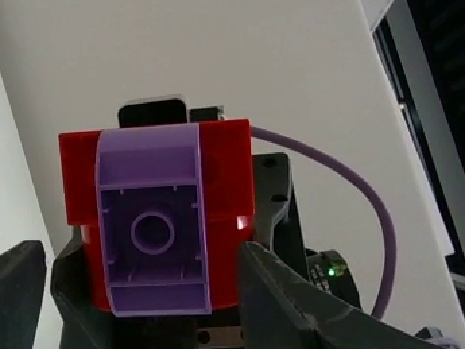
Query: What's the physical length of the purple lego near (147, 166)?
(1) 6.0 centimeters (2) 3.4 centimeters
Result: (1) 6.0 centimeters
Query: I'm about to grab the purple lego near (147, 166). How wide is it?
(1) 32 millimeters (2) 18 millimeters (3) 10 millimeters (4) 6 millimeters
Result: (1) 32 millimeters
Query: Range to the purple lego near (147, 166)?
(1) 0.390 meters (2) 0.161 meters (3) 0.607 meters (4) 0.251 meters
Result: (2) 0.161 meters
